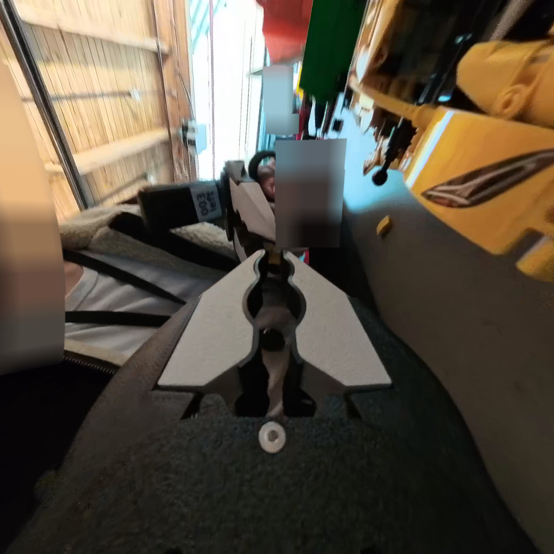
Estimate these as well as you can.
how much behind the point at column 428, row 499 is the point at column 96, row 126
[centimetres]
Answer:
316.6 cm
Let me know the depth of the point at column 356, row 181. [centimetres]
Answer:
31.1 cm
What's the camera's distance to the point at column 103, row 287? [centimetres]
Answer:
27.1 cm
Relative to the camera, is the point at column 466, row 90 nearer than the point at column 276, row 1? Yes or no?
Answer:
yes
Depth to the point at column 355, row 350, please. [centimetres]
Answer:
7.3 cm
